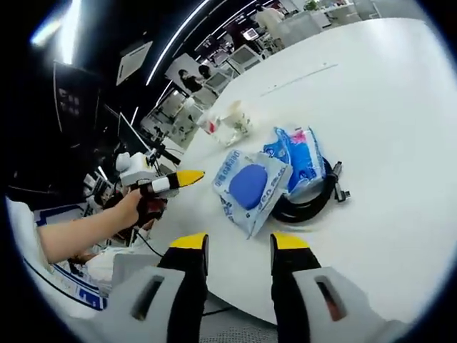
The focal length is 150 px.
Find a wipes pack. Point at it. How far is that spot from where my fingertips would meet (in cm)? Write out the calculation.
Where the fingertips would meet: pixel (247, 229), depth ≈ 12.8 cm
Wipes pack: pixel (258, 171), depth ≈ 25.0 cm
Ahead = object depth - fingertip depth = 25.0 - 12.8 = 12.2 cm
Right of the fingertips ≈ 2.7 cm
Down from the fingertips ≈ -4.9 cm
Distance = √(ahead² + right² + down²) = √(12.2² + 2.7² + (-4.9)²) = 13.4 cm
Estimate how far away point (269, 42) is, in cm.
224.1
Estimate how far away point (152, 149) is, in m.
0.599
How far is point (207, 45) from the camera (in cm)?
263.3
